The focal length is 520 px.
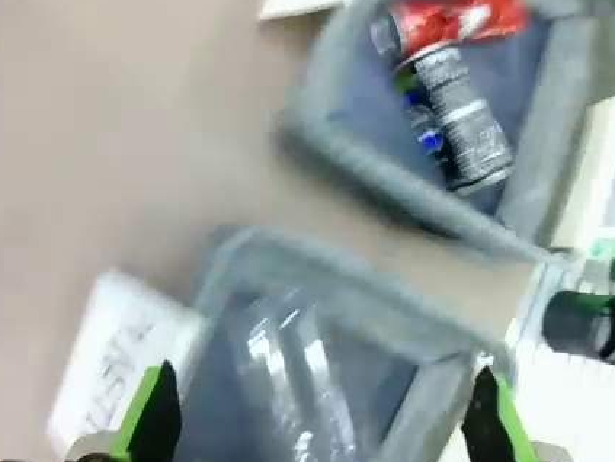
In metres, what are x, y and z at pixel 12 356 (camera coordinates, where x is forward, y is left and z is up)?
(0.333, 0.216, -0.088)

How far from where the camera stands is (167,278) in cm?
35.9

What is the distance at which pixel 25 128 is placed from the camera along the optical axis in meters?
0.349

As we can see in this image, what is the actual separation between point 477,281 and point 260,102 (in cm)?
22.5

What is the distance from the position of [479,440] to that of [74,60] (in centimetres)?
37.4

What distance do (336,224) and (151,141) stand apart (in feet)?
0.495

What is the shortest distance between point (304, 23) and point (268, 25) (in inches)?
1.14

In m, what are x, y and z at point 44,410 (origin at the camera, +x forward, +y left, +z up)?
(0.334, 0.193, -0.128)

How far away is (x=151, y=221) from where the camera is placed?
1.193 feet

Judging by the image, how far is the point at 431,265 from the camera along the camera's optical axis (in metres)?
0.409

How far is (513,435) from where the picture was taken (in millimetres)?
111

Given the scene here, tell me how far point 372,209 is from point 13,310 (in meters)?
0.280

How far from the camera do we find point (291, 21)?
40.0 cm

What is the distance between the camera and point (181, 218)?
0.368 metres

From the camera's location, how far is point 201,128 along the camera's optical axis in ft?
1.252

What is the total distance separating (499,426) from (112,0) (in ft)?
1.308

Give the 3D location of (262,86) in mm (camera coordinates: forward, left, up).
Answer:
(393, 34, 112)

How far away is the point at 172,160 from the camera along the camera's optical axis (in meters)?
0.374
